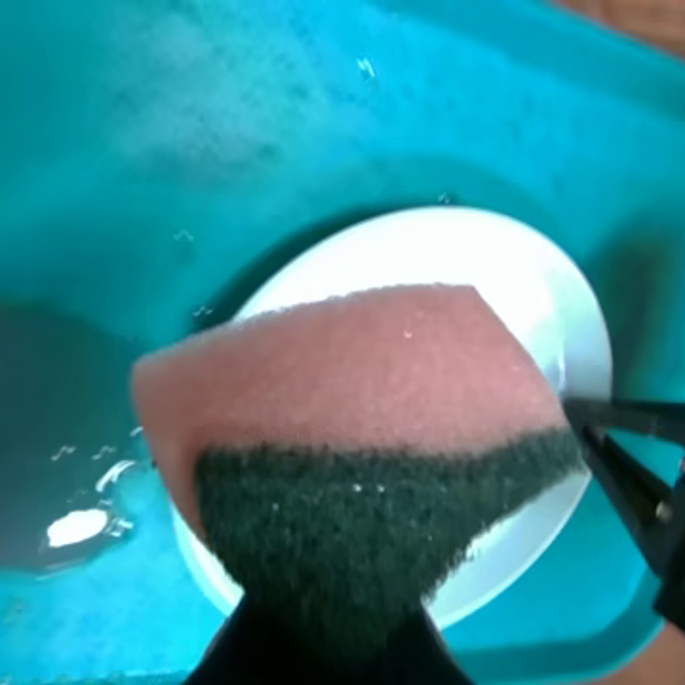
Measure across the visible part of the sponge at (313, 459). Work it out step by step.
Physical size ~ 4.9 cm
Edges: (209, 547), (491, 311)
Apparent size = sqrt((491 - 209)**2 + (547 - 311)**2) = 368 px
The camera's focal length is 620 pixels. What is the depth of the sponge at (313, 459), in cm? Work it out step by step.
Depth = focal length * physical size / apparent size = 620 * 4.9 / 368 = 8.3 cm
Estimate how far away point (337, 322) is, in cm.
8.4
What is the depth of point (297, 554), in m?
0.069
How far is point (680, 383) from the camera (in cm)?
31.4
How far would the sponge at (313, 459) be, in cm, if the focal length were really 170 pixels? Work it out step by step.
Depth = focal length * physical size / apparent size = 170 * 4.9 / 368 = 2.3 cm
